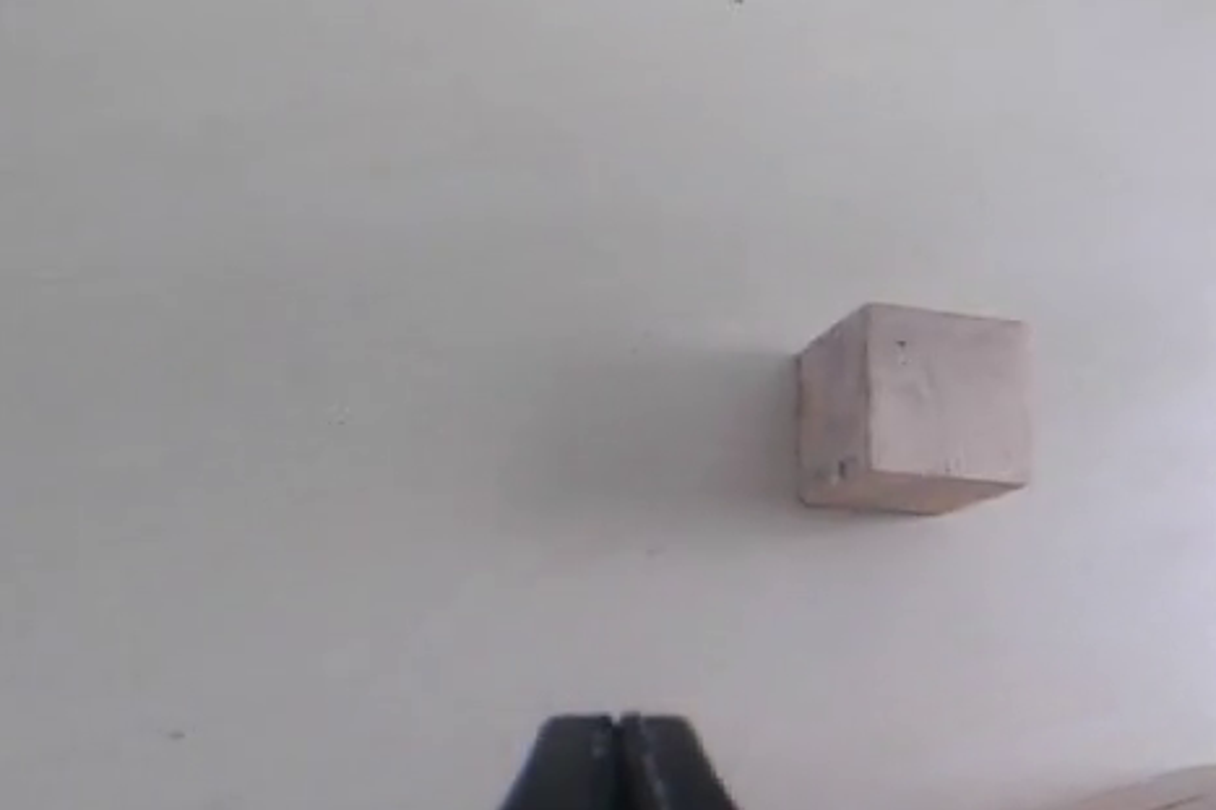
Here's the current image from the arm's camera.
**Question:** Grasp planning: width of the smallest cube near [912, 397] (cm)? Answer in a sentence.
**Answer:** The smallest cube near [912, 397] measures 5.3 cm across.

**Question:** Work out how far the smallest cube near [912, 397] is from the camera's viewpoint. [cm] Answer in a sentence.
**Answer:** The smallest cube near [912, 397] sits 28.4 cm from the camera.

